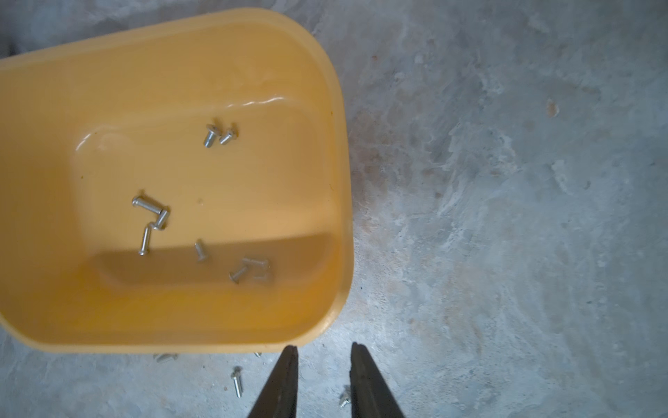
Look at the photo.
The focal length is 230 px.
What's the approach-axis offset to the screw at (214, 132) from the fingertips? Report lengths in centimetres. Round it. Roughly 13 centimeters
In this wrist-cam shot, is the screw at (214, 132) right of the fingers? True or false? False
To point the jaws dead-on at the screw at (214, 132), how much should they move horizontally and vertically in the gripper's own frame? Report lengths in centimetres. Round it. Left: 9 centimeters, up: 6 centimeters
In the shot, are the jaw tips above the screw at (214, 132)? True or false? False
